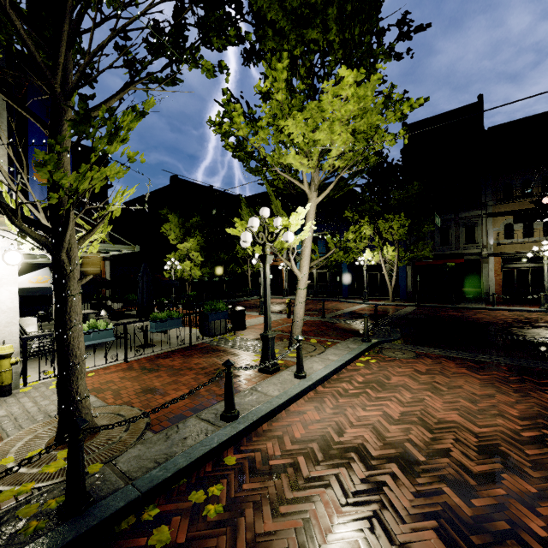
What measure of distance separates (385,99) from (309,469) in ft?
22.3

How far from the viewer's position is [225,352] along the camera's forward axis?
7.91 m

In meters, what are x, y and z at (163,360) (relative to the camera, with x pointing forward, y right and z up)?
(7.31, -2.96, -2.30)

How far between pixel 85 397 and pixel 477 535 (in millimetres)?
4582

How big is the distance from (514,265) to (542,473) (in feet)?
68.0

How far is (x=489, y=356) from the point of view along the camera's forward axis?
23.8ft

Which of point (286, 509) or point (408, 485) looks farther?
point (408, 485)

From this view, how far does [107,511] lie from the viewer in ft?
8.29

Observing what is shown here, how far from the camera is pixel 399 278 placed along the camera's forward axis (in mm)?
22750

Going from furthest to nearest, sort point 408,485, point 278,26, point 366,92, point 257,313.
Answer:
point 257,313, point 278,26, point 366,92, point 408,485

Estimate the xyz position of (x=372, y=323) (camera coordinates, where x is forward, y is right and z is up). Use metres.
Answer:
(12.33, 4.41, -2.22)

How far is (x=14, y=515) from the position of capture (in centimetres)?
253

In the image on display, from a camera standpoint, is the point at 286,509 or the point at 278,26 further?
the point at 278,26

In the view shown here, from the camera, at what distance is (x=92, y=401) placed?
4.88m

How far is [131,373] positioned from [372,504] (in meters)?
5.58

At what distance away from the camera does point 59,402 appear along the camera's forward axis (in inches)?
142

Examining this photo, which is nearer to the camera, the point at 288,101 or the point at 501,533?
the point at 501,533

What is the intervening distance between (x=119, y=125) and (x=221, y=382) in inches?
189

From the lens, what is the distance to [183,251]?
71.6 feet

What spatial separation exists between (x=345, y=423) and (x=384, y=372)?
8.32 feet

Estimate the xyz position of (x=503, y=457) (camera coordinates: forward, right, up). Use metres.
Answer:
(3.35, 2.80, -2.25)

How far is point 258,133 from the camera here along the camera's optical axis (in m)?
6.18

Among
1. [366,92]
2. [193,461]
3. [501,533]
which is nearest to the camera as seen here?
[501,533]
